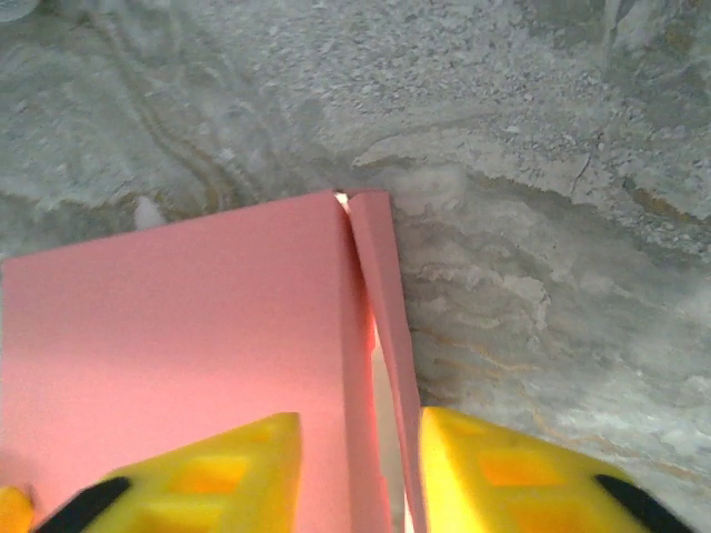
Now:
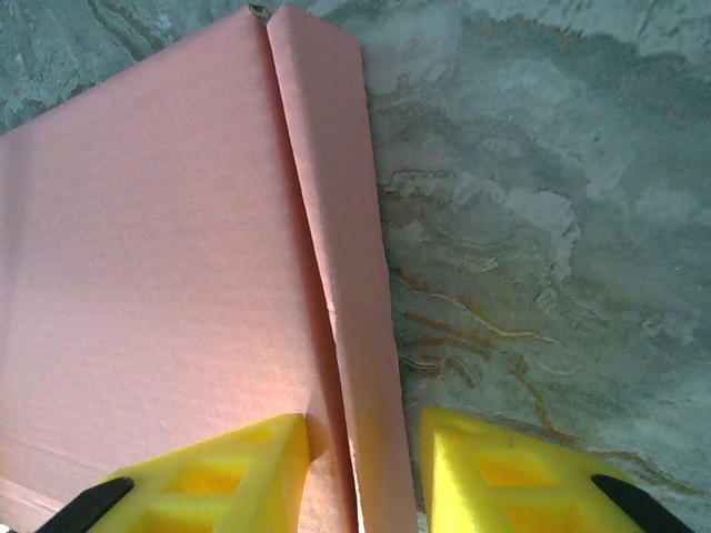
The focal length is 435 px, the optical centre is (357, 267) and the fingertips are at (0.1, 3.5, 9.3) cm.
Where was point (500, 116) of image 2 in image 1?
[495, 232]
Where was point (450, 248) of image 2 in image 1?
[466, 313]
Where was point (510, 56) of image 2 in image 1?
[499, 198]
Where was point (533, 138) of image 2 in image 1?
[517, 245]
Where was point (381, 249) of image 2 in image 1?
[405, 316]
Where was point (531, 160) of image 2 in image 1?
[516, 258]
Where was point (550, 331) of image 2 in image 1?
[537, 363]
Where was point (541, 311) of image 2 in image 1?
[530, 351]
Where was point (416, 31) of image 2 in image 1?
[436, 179]
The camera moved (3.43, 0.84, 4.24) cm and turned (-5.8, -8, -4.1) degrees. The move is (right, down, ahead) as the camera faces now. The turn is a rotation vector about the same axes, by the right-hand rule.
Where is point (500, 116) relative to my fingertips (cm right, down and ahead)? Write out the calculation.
Same point in image 1: (495, 232)
Lens distortion: small
With the camera's turn undone = (495, 232) rotated by (5.8, 8, 4.1) degrees = (572, 197)
Disparity in y = 197 - 116 = 81 px
Pixels from centre = 197 - 267 = -70 px
Depth = (focal length · move down - pixels from centre · move ahead) / disparity = (435 · 0.84 - (-70) · 4.24) / 81 = (365.4 - (-296.8)) / 81 = 662.2 / 81 = 8.2 cm
Right of the camera = (x - centre x) · depth / focal length = (500 - 357) · 8.2 / 435 = 2.7 cm
Down from the camera = (y - centre y) · depth / focal length = (116 - 267) · 8.2 / 435 = -2.8 cm
Offset = (right, down, depth) - fingertips = (2.7, -2.8, 8.2) - (0.1, 3.5, 9.3) = (2.6, -6.3, -1.1) cm
If I closed now, would that point be between the fingertips? no
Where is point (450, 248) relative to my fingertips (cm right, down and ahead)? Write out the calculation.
Same point in image 1: (466, 313)
Lens distortion: small
With the camera's turn undone = (466, 313) rotated by (5.8, 8, 4.1) degrees = (530, 280)
Disparity in x = 530 - 450 = 80 px
Pixels from centre = 530 - 357 = 173 px
Depth = (focal length · move right - pixels from centre · move ahead) / disparity = (435 · 3.43 - 173 · 4.24) / 80 = (1492.05 - 733.52) / 80 = 758.53 / 80 = 9.5 cm
Right of the camera = (x - centre x) · depth / focal length = (450 - 357) · 9.5 / 435 = 2.0 cm
Down from the camera = (y - centre y) · depth / focal length = (248 - 267) · 9.5 / 435 = -0.4 cm
Offset = (right, down, depth) - fingertips = (2.0, -0.4, 9.5) - (0.1, 3.5, 9.3) = (1.9, -3.9, 0.2) cm
If I closed now, would that point be between the fingertips? no
